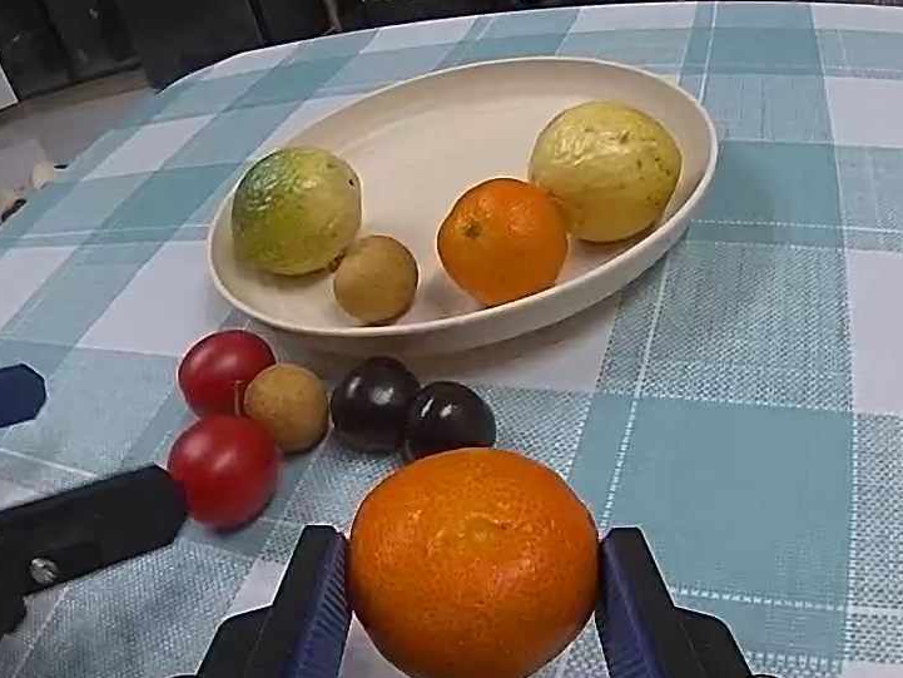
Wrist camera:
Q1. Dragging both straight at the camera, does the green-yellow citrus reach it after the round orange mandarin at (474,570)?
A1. Yes

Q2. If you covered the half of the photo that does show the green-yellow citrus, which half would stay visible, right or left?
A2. Right

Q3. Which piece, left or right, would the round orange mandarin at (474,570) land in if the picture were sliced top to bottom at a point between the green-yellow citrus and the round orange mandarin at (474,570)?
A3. Right

